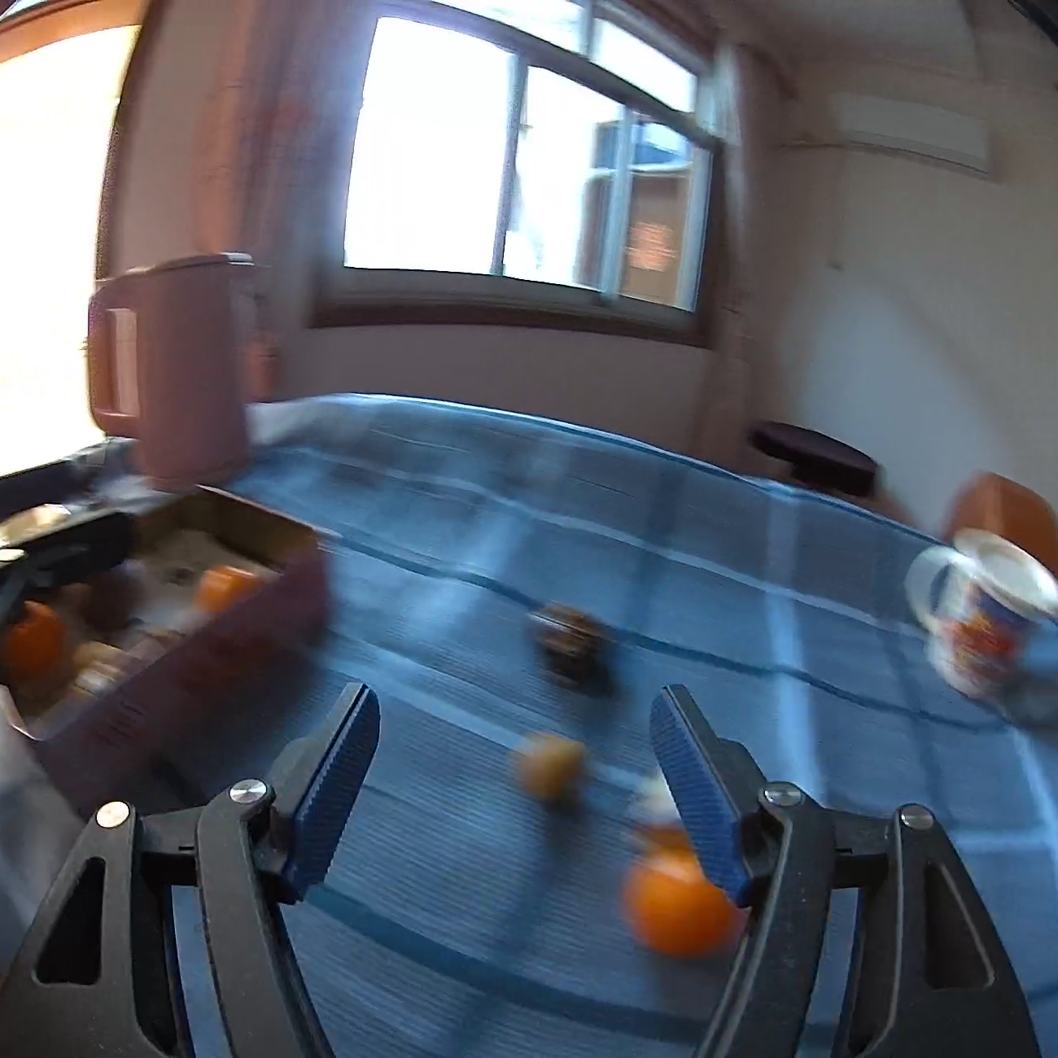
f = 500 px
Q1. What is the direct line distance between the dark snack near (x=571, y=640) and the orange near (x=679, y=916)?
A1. 14.6 cm

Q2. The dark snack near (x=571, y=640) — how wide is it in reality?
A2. 4.3 cm

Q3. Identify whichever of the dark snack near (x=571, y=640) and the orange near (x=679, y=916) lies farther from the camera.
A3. The dark snack

